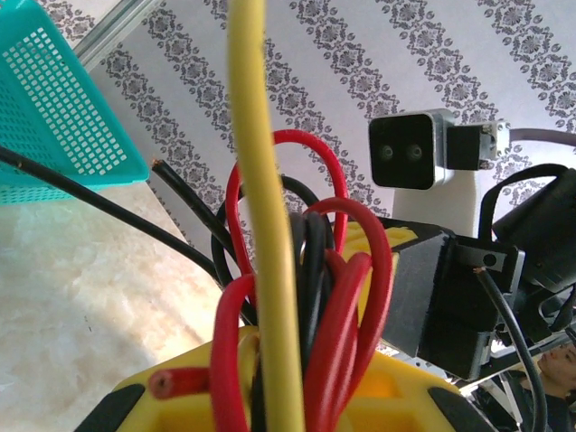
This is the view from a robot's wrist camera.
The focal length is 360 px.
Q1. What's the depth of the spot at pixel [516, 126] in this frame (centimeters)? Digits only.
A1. 66.2

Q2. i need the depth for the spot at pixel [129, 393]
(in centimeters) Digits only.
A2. 6.1

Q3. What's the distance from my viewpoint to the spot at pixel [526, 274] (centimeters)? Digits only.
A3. 22.0

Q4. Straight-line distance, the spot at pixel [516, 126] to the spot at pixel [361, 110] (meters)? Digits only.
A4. 0.287

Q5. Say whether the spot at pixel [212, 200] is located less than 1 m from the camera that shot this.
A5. yes

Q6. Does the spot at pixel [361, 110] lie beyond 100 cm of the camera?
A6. no

